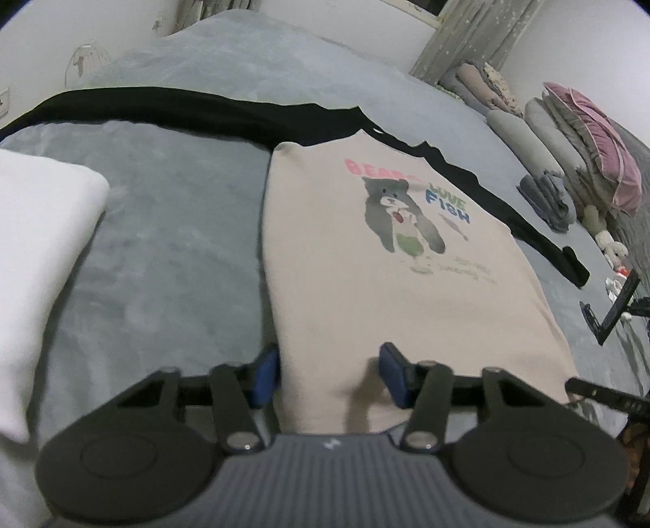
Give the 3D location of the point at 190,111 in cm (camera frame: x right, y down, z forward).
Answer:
(-16.1, -19.3, 28.0)

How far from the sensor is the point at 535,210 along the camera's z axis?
2.332 ft

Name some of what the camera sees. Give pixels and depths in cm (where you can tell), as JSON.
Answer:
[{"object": "pink pillow", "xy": [597, 142]}, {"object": "shirt", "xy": [365, 293], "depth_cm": 21.5}, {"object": "folded white cloth", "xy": [36, 260]}, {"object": "grey bedspread", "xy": [170, 227], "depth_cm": 19.0}]

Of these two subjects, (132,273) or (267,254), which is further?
(267,254)

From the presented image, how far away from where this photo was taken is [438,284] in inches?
10.44

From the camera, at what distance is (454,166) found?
1.679ft

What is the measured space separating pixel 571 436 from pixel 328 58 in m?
1.051

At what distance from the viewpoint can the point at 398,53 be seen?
205.9cm

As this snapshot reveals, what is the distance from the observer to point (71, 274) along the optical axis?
13.1cm

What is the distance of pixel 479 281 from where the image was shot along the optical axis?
30.8cm

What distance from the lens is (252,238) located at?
0.724 feet

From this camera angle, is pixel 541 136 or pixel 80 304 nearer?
pixel 80 304

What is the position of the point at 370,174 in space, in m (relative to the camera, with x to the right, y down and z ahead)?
(0.045, -0.126, 0.344)

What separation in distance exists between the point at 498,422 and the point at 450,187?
44.9 cm

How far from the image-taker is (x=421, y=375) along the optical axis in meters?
0.107

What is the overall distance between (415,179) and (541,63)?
2.658 m

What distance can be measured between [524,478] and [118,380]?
0.165 meters

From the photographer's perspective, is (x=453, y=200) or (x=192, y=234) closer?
(x=192, y=234)
